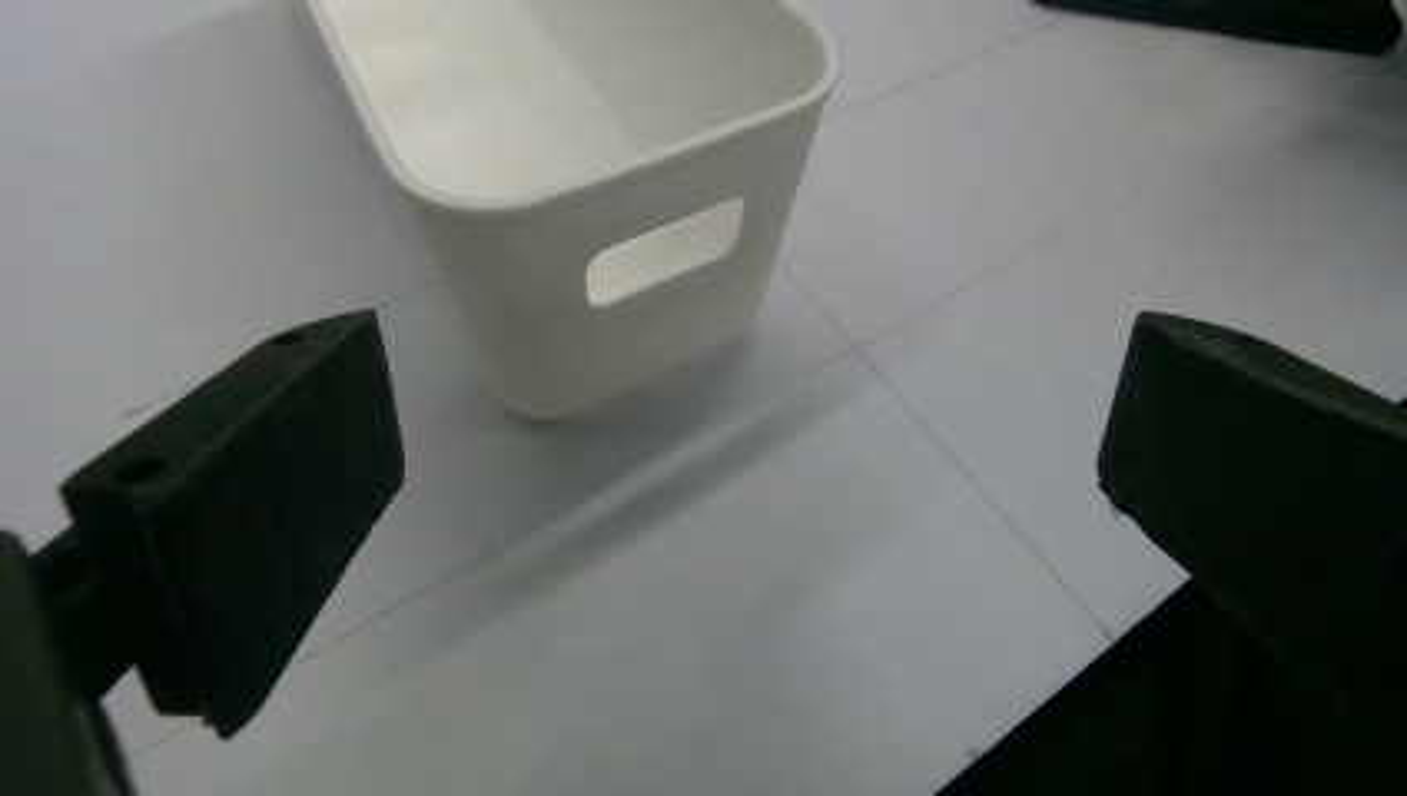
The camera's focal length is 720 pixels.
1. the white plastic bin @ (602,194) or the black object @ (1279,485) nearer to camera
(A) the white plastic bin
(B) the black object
B
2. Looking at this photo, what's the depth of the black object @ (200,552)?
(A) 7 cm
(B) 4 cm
A
